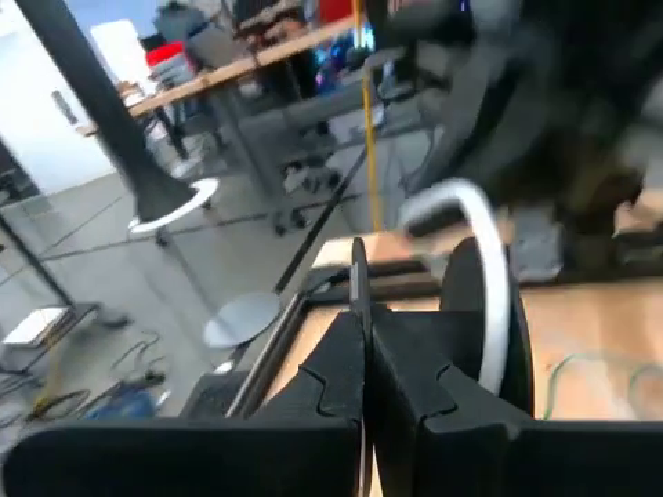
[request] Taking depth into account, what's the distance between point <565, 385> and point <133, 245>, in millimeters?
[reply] 3651 mm
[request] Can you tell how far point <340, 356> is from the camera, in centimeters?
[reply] 7.7 cm
